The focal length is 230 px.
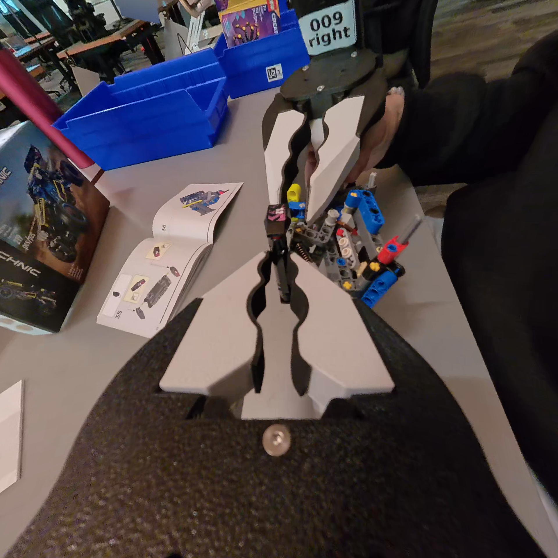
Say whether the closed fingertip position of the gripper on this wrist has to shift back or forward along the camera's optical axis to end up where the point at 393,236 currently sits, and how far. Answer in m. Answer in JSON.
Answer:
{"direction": "forward", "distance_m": 0.106}

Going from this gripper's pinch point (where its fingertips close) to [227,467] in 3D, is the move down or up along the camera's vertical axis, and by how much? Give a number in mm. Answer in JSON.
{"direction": "down", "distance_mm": 51}

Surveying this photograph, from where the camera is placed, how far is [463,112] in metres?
0.235

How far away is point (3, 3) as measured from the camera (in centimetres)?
359.8

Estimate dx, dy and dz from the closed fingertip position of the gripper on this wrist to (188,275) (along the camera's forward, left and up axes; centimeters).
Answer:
(12.6, 10.7, -1.0)

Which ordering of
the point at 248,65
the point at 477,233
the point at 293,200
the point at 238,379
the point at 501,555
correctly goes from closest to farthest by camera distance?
the point at 501,555 → the point at 238,379 → the point at 293,200 → the point at 477,233 → the point at 248,65

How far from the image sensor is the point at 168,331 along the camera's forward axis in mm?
81

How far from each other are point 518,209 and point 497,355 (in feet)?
0.423

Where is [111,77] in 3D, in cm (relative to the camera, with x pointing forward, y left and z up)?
(256.9, 183.9, 221.5)

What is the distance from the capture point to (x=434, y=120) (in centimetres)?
23.7

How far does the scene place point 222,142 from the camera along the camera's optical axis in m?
0.471

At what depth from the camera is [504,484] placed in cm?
14.2

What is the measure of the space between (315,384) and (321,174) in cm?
12.4

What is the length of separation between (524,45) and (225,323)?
10.534 feet

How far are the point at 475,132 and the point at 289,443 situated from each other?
0.340 meters

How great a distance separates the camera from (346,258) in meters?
0.140

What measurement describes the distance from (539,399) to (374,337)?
0.182 metres

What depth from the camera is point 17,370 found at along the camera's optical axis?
27.3 cm

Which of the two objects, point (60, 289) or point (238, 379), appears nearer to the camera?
point (238, 379)

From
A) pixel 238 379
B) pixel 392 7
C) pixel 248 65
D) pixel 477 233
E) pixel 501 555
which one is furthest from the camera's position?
pixel 392 7

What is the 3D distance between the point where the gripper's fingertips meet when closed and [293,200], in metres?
0.040

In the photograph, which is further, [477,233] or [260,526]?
[477,233]

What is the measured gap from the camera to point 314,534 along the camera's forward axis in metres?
0.038

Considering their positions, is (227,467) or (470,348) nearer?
(227,467)

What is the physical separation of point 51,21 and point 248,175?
13.352ft

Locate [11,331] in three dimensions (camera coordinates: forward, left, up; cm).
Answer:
(31.0, 35.4, -6.9)

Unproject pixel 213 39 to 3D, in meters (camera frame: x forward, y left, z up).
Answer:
(1.155, 0.323, 1.181)
